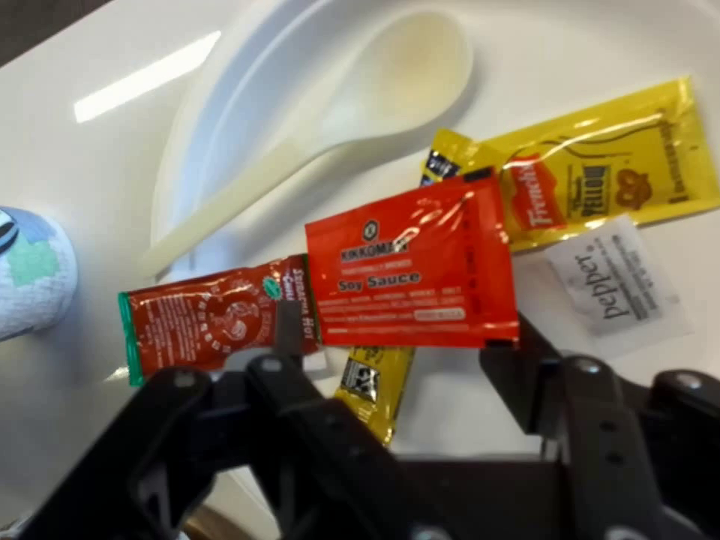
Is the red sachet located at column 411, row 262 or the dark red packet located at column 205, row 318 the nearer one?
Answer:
the red sachet
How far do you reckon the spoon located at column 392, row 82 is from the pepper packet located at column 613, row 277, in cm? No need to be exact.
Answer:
It comes to 9 centimetres.
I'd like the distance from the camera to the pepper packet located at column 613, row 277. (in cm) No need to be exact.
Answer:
Roughly 16 centimetres from the viewpoint.
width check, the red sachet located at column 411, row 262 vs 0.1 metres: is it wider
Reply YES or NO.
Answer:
NO.
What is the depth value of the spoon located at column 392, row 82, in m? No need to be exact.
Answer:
Estimated at 0.19 metres.
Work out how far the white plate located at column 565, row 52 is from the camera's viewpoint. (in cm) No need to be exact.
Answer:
Approximately 17 centimetres.
